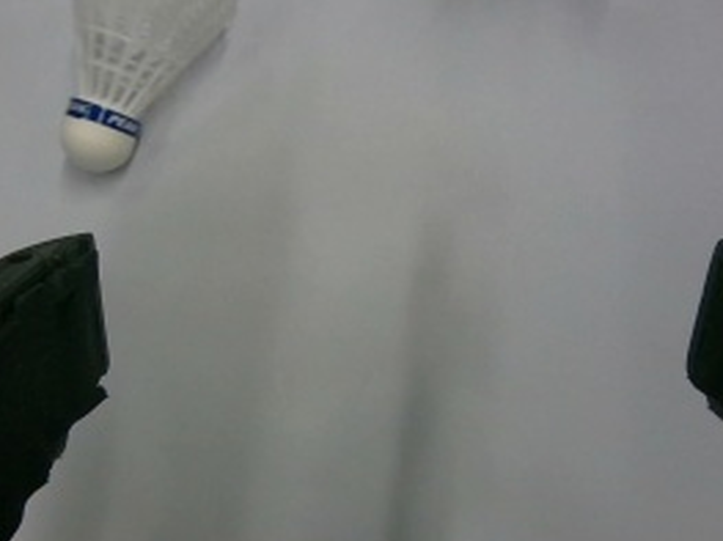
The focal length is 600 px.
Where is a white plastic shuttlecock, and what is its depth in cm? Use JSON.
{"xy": [152, 4], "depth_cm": 20.3}
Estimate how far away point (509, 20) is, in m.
0.241
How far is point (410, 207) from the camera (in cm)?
21.6
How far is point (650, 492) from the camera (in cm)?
18.1
